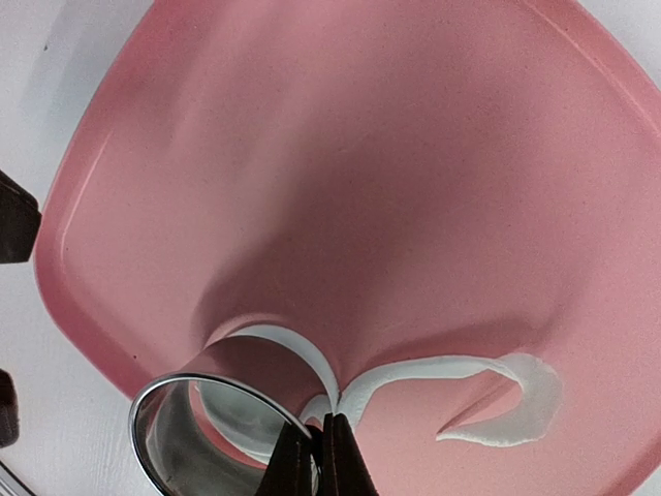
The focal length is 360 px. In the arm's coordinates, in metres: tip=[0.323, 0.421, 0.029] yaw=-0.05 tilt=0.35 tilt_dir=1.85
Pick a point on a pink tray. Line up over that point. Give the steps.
Pink tray: pixel (394, 180)
Spot straight below the gripper: (336, 392)
Gap right in the picture ≈ 0.018 m
Gap up in the picture ≈ 0.070 m
Picture right, in the arm's axes = (cos(yaw), sin(yaw)) = (cos(-0.05), sin(-0.05)) = (0.999, -0.050)
Picture up, in the arm's axes = (-sin(yaw), cos(yaw)) = (0.050, 0.999)
Move = gap right × picture right + gap up × picture up = 0.018 × (0.999, -0.050) + 0.070 × (0.050, 0.999) = (0.021, 0.069) m
Target = tip + move = (0.323, 0.421) + (0.021, 0.069) = (0.344, 0.490) m
Distance to move = √(0.021² + 0.069²) = 0.072 m
Already lined up (within 0.02 m)? 0.072 ≥ 0.02, so no
